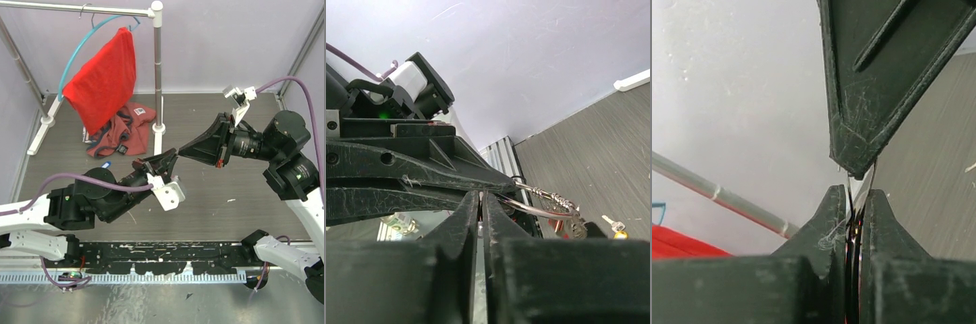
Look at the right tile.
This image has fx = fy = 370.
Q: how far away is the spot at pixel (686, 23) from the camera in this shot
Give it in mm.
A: 714 mm.
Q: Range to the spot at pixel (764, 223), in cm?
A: 54 cm.
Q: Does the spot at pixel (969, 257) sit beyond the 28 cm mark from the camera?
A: Yes.
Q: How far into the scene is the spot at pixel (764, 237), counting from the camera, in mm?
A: 830 mm.
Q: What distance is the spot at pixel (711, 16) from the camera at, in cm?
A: 73 cm.
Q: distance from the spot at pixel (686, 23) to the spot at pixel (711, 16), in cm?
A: 5 cm.
